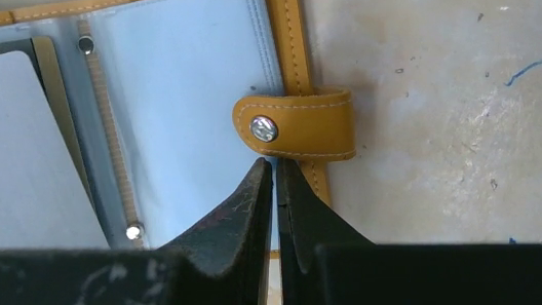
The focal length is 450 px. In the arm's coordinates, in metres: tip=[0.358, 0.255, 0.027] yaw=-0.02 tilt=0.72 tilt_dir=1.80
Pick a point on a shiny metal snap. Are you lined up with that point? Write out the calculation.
Shiny metal snap: at (264, 129)
Where the gripper would land if lowered vertically: (281, 158)
Offset right in the image ≈ -0.002 m
Offset up in the image ≈ 0.014 m
Image right, in the arm's axes = (cos(yaw), sin(yaw)) = (cos(-0.02), sin(-0.02)) = (1.000, -0.020)
Image up, in the arm's axes = (-sin(yaw), cos(yaw)) = (0.020, 1.000)
Move = offset right × image right + offset up × image up = -0.002 × (1.000, -0.020) + 0.014 × (0.020, 1.000) = (-0.002, 0.014) m
Target = tip + move = (0.358, 0.255) + (-0.002, 0.014) = (0.356, 0.269) m
Distance to move = √((-0.002)² + 0.014²) = 0.014 m
Lined up (within 0.02 m)? 0.014 < 0.02, so yes
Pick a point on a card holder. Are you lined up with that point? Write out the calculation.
Card holder: at (180, 96)
Where the gripper would land if lowered vertically: (281, 158)
Offset right in the image ≈ -0.033 m
Offset up in the image ≈ 0.022 m
Image right, in the arm's axes = (cos(yaw), sin(yaw)) = (cos(-0.02), sin(-0.02)) = (1.000, -0.020)
Image up, in the arm's axes = (-sin(yaw), cos(yaw)) = (0.020, 1.000)
Move = offset right × image right + offset up × image up = -0.033 × (1.000, -0.020) + 0.022 × (0.020, 1.000) = (-0.033, 0.023) m
Target = tip + move = (0.358, 0.255) + (-0.033, 0.023) = (0.325, 0.278) m
Distance to move = √((-0.033)² + 0.023²) = 0.040 m
Lined up (within 0.02 m)? 0.040 ≥ 0.02, so no
